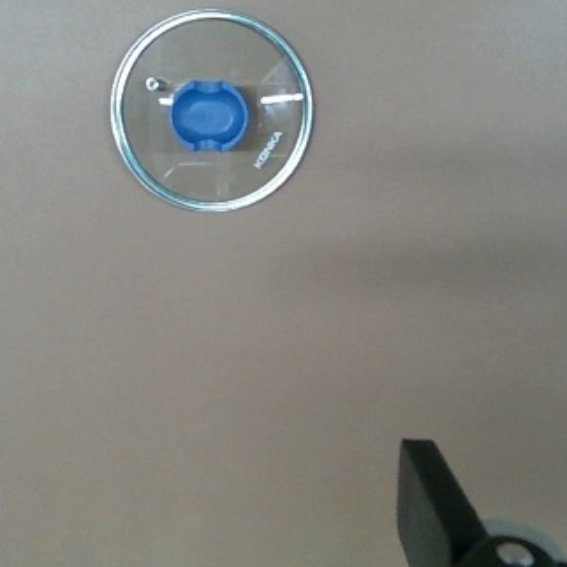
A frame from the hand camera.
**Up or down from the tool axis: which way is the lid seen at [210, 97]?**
Up.

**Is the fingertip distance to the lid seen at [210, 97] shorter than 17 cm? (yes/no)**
No.

